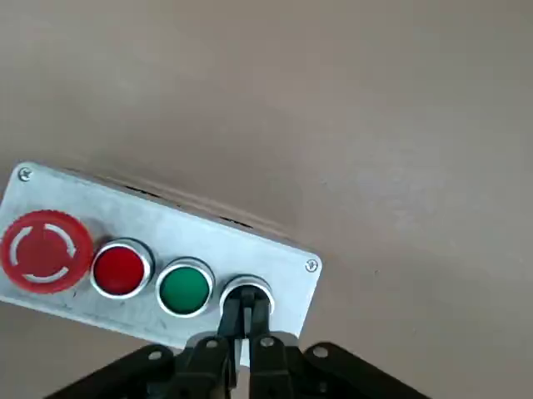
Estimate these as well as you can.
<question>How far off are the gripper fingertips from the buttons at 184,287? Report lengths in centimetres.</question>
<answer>roughly 3.5cm</answer>
